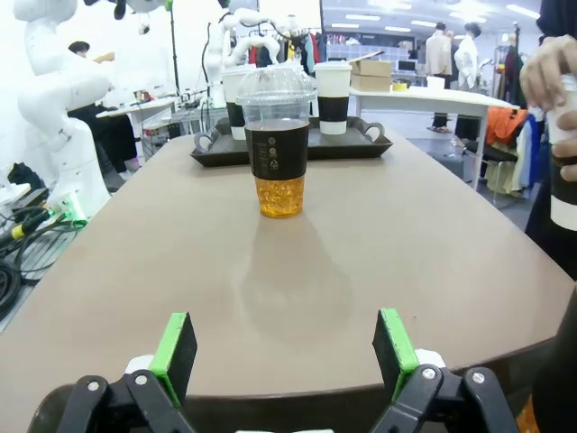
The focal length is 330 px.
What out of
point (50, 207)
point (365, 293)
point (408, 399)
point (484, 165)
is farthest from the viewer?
point (484, 165)

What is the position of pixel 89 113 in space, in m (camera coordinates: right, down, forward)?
(-1.722, -0.959, 2.341)

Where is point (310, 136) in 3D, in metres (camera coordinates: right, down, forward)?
(0.050, -0.205, 0.746)

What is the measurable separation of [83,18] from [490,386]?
11.299 ft

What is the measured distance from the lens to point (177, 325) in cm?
12.0

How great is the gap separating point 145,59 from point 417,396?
2724 millimetres

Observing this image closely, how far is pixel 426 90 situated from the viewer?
186.7cm

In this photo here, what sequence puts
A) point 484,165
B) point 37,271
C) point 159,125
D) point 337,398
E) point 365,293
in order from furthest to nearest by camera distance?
1. point 484,165
2. point 159,125
3. point 37,271
4. point 365,293
5. point 337,398

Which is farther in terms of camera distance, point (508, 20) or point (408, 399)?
point (508, 20)

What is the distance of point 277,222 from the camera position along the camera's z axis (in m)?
0.397

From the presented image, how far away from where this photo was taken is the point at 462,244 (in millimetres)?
333

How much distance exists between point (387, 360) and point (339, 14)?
5.713m

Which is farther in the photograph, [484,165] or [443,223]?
[484,165]

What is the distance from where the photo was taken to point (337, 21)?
462.3 cm

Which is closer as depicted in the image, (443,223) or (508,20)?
(443,223)

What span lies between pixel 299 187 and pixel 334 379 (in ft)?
0.795

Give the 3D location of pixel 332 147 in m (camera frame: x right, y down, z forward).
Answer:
(0.078, -0.140, 0.580)

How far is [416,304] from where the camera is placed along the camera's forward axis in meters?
0.258

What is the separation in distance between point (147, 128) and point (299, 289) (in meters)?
2.532

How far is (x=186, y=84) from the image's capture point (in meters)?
2.468

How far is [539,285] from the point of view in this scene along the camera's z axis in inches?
10.07

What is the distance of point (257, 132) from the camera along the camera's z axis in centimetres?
34.6

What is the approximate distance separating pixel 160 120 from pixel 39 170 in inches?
57.28
